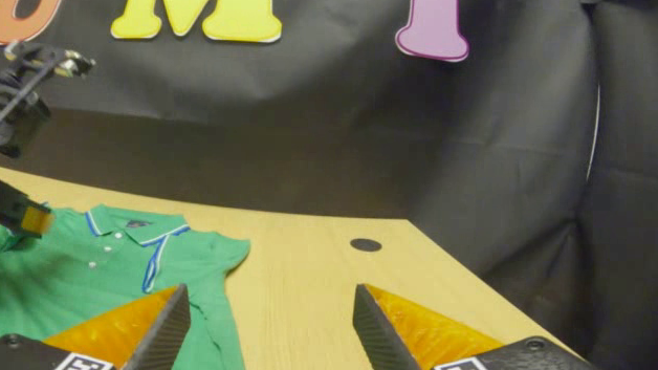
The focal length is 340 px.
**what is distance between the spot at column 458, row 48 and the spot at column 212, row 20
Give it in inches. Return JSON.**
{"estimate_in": 19.0}

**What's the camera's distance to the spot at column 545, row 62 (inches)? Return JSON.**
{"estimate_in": 23.1}

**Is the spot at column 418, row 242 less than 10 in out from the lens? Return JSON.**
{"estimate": false}

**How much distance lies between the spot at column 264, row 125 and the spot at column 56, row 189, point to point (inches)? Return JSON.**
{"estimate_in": 18.4}

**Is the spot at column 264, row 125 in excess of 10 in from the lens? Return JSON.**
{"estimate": true}

